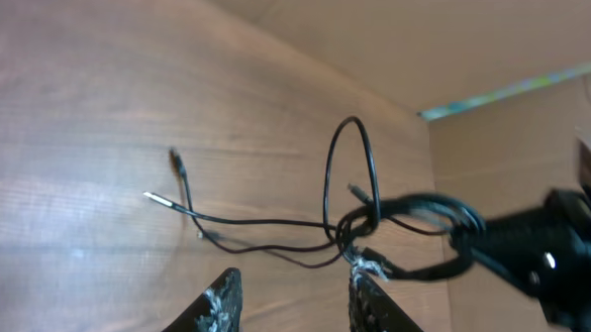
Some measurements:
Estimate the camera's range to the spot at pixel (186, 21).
About 56.2 centimetres.

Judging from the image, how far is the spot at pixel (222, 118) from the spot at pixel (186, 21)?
Roughly 17.5 centimetres in a straight line.

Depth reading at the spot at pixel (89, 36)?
45.2 centimetres from the camera.

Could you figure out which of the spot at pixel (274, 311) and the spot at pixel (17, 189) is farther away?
The spot at pixel (274, 311).

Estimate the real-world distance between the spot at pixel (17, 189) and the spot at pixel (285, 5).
Approximately 51.7 centimetres.

